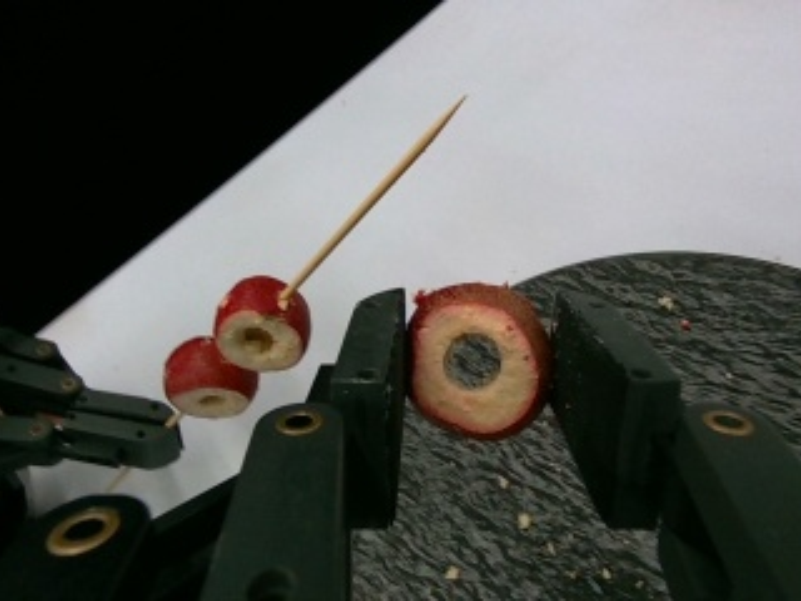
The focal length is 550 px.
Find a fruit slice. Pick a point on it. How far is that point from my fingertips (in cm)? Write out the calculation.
Where the fingertips would meet: pixel (475, 331), depth ≈ 11.2 cm
Fruit slice: pixel (474, 319), depth ≈ 8.4 cm
Forward = object depth − fingertip depth = 8.4 − 11.2 = -2.8 cm
Right of the fingertips ≈ -0.2 cm
Down from the fingertips ≈ -0.4 cm
Distance = √(forward² + right² + down²) = √((-2.8)² + (-0.2)² + (-0.4)²) = 2.8 cm
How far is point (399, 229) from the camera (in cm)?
31.8
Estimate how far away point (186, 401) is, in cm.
17.7
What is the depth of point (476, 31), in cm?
44.0
